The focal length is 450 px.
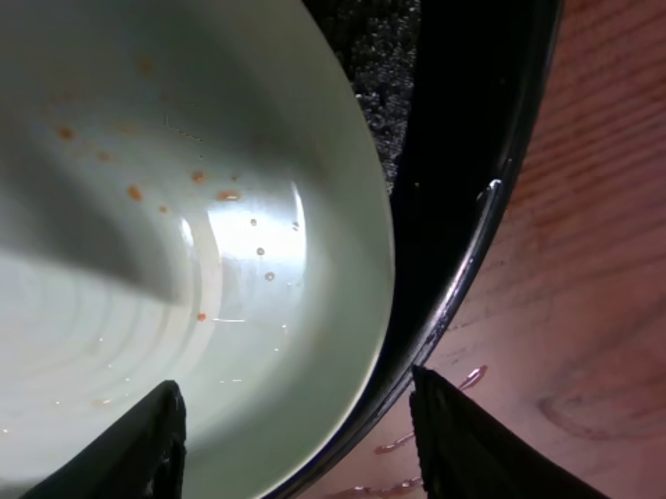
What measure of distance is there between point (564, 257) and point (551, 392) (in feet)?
0.21

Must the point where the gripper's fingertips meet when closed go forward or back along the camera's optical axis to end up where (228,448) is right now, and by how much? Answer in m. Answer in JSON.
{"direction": "forward", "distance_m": 0.039}

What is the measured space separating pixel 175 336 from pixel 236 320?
0.059 ft

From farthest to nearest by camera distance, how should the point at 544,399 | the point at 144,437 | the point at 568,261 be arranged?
the point at 544,399
the point at 568,261
the point at 144,437

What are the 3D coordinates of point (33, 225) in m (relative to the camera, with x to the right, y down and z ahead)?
(-0.070, -0.006, 0.099)

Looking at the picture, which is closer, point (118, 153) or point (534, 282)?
point (118, 153)

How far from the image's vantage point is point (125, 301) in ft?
0.37

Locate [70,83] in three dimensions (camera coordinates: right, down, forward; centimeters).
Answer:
(-5.4, -3.4, 8.6)

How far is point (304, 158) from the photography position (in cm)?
10.1

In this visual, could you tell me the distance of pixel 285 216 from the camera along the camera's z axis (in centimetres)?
10.9

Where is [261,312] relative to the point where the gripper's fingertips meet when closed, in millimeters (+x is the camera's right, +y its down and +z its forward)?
(-10, -17, 27)

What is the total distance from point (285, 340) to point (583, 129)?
93 mm

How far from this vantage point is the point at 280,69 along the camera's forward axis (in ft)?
0.30

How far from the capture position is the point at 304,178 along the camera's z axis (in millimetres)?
104

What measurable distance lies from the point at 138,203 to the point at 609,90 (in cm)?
11.4

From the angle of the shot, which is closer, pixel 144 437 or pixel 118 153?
pixel 144 437

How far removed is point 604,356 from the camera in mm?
169

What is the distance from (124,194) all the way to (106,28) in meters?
0.04

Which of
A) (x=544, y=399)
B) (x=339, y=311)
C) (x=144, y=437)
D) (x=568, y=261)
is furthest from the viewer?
(x=544, y=399)

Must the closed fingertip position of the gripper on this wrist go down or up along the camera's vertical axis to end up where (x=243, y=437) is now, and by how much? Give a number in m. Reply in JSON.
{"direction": "down", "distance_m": 0.022}

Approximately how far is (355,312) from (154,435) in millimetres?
57

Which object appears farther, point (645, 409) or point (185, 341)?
point (645, 409)

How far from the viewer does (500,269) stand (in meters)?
0.14

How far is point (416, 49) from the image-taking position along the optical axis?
0.10 meters

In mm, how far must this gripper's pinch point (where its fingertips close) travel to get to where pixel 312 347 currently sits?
31

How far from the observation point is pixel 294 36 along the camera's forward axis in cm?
8.7

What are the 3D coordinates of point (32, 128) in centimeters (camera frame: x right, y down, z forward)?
(-6.4, -2.6, 8.9)
